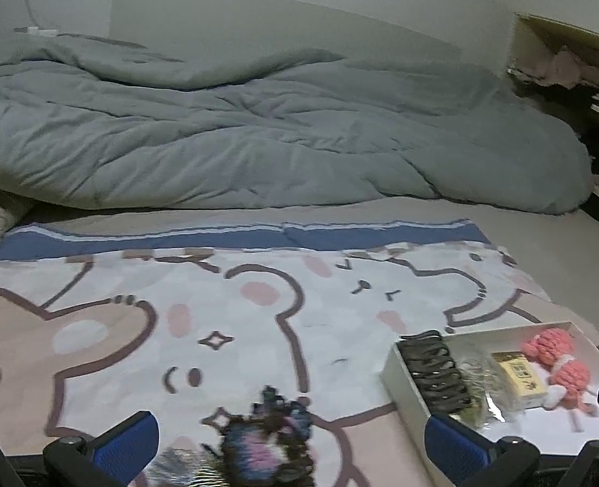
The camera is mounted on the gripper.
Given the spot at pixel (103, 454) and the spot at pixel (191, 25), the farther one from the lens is the spot at pixel (191, 25).
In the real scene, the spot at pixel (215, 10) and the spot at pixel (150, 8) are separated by 181mm, point to point.
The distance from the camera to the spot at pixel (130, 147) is 641mm.
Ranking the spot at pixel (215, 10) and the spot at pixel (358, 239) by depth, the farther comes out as the spot at pixel (215, 10).
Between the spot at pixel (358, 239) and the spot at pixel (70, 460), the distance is 610mm.
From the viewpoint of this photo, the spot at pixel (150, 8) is 945mm away.
